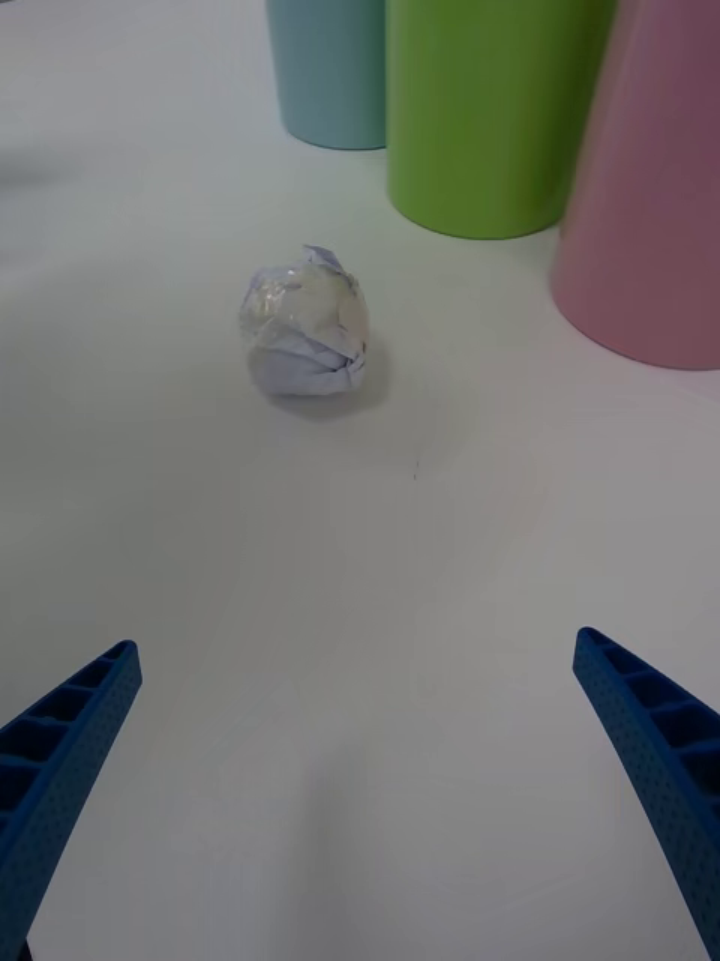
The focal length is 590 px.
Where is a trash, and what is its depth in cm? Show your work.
Location: (305, 341)
Edge pixels: (293, 264), (317, 397)
Size in pixels = √((317 − 293)² + (397 − 264)²) = 135 px
Real size ≈ 7.1 cm
Distance = focal length × real size / size in pixels = 590 × 7.1 / 135 = 31.0 cm
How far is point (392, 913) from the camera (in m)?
0.208
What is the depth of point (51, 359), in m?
0.376
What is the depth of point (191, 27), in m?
0.707
